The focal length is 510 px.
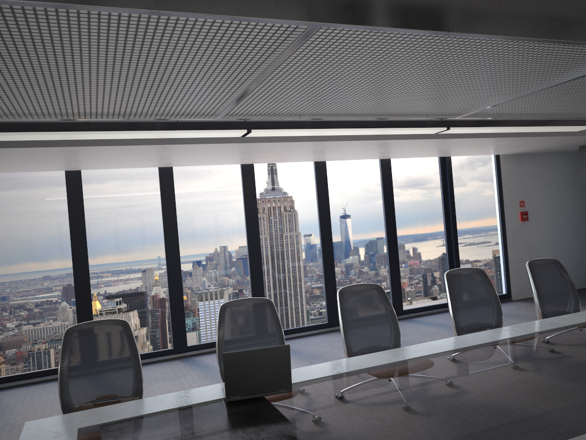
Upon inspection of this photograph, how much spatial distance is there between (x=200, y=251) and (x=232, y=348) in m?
3.62

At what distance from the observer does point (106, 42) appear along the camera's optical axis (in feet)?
5.33

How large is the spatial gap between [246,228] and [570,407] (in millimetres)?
5334

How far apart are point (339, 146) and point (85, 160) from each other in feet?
9.48

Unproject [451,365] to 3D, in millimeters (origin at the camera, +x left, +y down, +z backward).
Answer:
(-957, 880, -3068)

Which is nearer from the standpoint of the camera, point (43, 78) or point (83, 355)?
point (43, 78)

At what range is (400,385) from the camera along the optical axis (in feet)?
9.14

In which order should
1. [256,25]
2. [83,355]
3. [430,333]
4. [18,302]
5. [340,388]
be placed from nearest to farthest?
1. [256,25]
2. [340,388]
3. [83,355]
4. [18,302]
5. [430,333]

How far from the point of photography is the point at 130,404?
2833 mm

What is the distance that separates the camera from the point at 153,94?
2.28 m

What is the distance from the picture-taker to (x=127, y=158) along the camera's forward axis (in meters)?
5.61

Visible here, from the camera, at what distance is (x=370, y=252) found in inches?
314

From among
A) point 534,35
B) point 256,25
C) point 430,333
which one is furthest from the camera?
point 430,333

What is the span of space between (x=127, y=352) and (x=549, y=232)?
835 centimetres

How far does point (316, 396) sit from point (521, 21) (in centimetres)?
202

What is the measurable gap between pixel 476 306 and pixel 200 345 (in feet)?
13.1

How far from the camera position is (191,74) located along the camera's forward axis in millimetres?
2027

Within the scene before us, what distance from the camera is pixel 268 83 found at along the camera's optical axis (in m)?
2.25

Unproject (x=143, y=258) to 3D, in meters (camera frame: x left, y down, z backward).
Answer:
(1.98, 0.51, -6.71)

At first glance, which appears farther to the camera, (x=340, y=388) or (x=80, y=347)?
(x=80, y=347)

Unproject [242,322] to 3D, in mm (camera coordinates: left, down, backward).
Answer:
(357, 719, -3573)

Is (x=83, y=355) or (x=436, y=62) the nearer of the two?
(x=436, y=62)

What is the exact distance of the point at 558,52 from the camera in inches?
84.6
